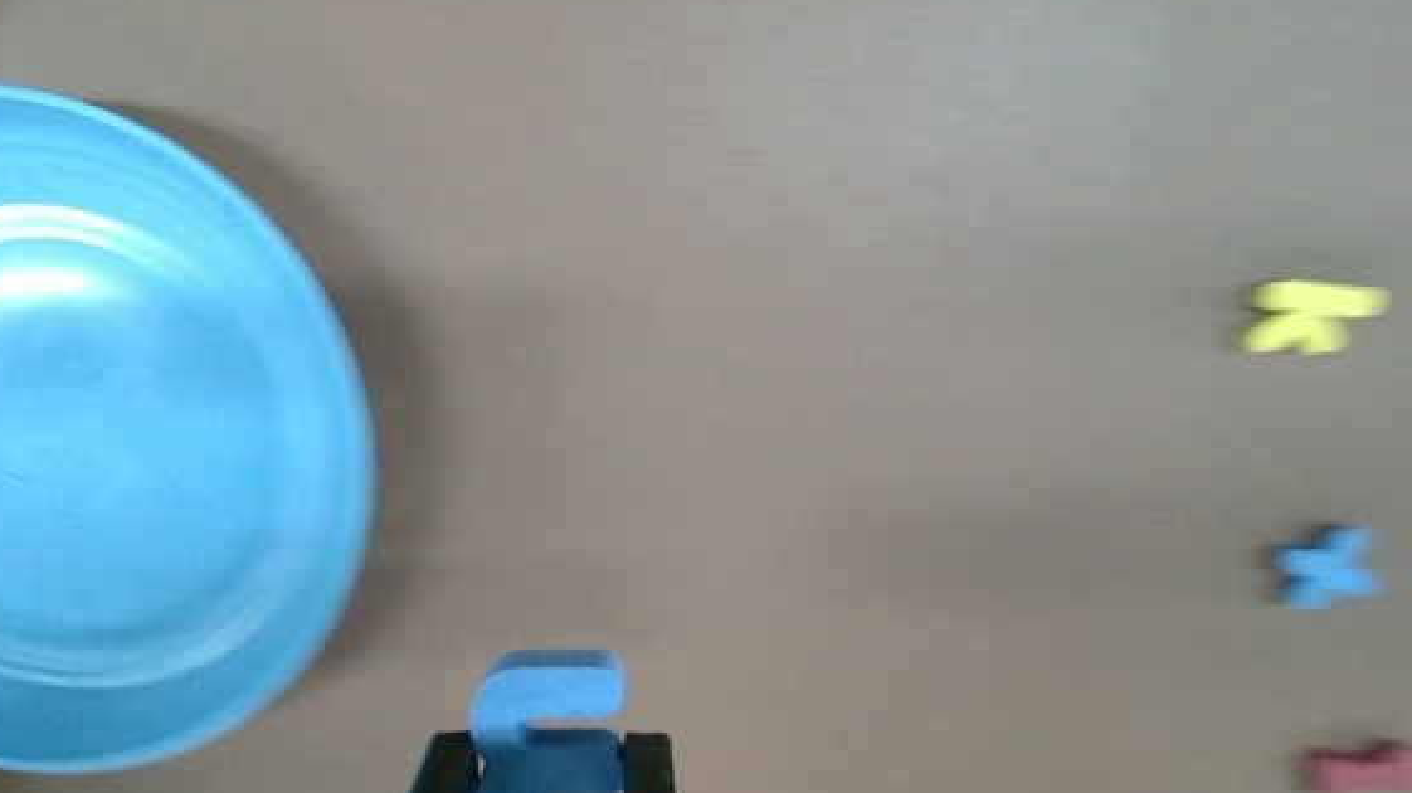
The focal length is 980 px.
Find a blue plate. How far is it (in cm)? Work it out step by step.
Position in the image: (89, 429)
Opposite edges: (88, 106), (88, 769)
Size in pixels = 769 - 106 = 663 px
Physical size: about 19.4 cm
Depth = focal length * physical size / size in pixels = 980 * 19.4 / 663 = 28.7 cm
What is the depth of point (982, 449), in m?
0.307
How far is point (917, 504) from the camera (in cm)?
31.0
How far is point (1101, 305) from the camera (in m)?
0.298
